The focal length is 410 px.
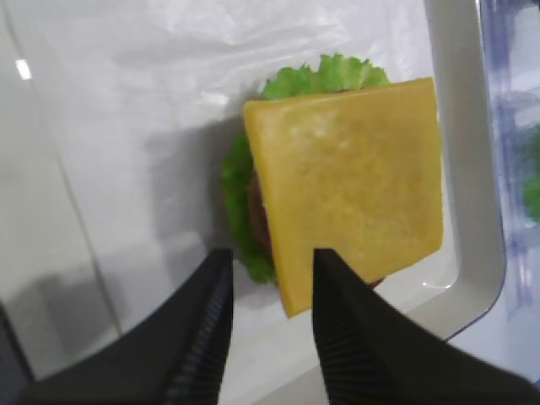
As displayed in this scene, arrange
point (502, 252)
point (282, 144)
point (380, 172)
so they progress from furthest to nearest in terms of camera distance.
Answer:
point (502, 252) → point (380, 172) → point (282, 144)

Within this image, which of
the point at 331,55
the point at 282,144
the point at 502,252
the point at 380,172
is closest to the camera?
the point at 282,144

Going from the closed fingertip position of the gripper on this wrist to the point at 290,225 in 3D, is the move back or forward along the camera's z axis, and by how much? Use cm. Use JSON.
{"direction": "forward", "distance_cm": 3.6}

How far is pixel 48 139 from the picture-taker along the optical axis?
0.510ft

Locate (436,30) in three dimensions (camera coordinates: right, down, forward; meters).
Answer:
(0.095, -0.087, 0.238)

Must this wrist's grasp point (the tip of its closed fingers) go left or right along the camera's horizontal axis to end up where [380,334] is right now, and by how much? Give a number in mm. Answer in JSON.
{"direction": "right", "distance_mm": 18}

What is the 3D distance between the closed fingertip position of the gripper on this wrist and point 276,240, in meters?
0.034

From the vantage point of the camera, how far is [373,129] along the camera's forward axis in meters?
0.169

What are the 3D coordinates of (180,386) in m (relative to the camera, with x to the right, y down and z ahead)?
(-0.013, 0.028, 0.057)

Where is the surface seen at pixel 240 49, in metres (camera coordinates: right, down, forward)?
(-0.014, -0.061, 0.187)

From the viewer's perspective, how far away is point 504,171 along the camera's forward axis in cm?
28.6

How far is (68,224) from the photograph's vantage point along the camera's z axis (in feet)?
0.531

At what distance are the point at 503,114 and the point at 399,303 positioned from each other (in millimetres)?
143

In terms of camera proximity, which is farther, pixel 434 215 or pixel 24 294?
pixel 434 215

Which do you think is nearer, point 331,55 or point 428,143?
point 428,143

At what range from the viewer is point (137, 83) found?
0.168 metres

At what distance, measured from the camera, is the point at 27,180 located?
153 millimetres

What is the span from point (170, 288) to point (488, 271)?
0.200 m

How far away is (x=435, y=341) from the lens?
0.233 feet

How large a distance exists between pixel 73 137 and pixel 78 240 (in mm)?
40

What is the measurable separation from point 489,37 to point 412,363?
0.858 ft

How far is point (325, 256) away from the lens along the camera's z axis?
0.110m

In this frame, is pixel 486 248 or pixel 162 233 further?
pixel 486 248

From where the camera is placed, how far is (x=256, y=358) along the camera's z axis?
0.211m

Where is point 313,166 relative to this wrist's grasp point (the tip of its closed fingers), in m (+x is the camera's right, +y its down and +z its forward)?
(0.015, -0.034, 0.038)

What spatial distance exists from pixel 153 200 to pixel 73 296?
0.158 ft

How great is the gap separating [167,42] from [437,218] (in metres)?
0.143
